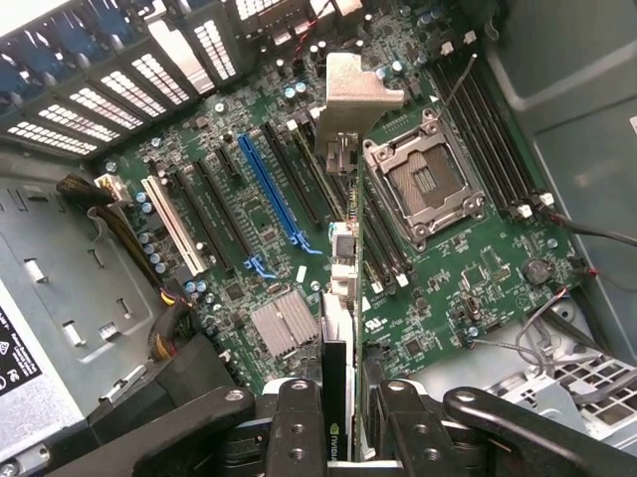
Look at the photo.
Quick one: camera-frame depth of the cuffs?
Cuffs not visible.

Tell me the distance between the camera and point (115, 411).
About 19.2 centimeters.

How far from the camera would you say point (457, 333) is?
About 33.4 centimeters.

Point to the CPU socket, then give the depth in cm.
(423, 179), 32.3 centimeters

